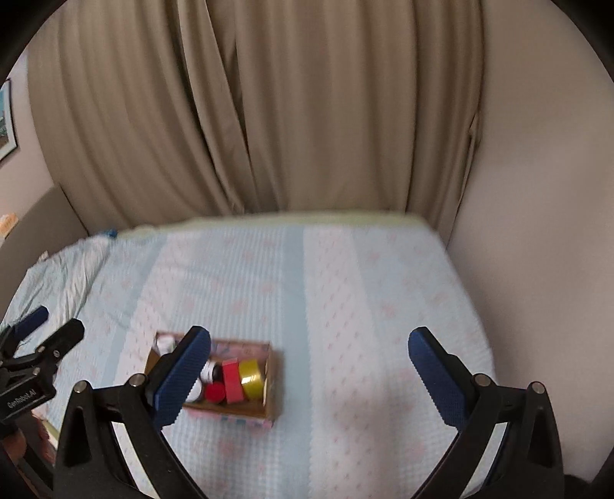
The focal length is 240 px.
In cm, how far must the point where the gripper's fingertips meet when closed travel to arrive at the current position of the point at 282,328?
50.7

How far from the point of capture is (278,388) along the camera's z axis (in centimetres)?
49.7

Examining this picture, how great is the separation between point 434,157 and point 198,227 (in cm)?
101.7

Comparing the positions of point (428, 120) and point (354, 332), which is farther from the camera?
point (428, 120)

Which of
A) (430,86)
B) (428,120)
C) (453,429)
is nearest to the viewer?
(453,429)

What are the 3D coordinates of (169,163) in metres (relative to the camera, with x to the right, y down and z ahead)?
(-0.563, -0.397, 0.778)

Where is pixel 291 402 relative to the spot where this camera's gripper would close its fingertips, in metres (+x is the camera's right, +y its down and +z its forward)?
(-0.040, 0.288, 0.343)

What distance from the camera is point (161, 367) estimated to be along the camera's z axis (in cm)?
7.2

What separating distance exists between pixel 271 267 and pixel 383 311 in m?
0.37

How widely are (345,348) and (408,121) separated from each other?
0.76 m

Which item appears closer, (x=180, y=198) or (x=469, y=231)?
(x=469, y=231)

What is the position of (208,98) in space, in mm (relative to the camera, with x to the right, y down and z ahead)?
(-340, -555, 613)

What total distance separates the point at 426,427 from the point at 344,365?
263 mm

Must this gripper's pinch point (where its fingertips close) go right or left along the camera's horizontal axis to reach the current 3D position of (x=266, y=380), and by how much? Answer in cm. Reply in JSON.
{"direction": "left", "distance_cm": 8.5}

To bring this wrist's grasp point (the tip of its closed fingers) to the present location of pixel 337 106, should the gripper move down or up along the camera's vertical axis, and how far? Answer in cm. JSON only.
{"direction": "up", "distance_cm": 54.0}

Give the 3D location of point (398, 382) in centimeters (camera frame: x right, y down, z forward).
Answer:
(21.8, 29.0, 48.3)

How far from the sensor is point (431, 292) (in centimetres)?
65.1

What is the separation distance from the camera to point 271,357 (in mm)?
489

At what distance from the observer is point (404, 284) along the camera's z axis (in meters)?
0.68

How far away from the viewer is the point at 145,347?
555 millimetres

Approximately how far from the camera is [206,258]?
2.596 ft

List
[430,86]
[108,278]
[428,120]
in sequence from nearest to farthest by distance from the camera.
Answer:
1. [430,86]
2. [428,120]
3. [108,278]

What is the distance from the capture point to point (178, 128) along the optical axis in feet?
2.26

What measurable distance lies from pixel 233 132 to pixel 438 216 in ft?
3.02

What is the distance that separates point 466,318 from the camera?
0.57 metres

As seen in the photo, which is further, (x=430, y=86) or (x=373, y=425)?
(x=430, y=86)

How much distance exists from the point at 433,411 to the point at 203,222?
105.5cm
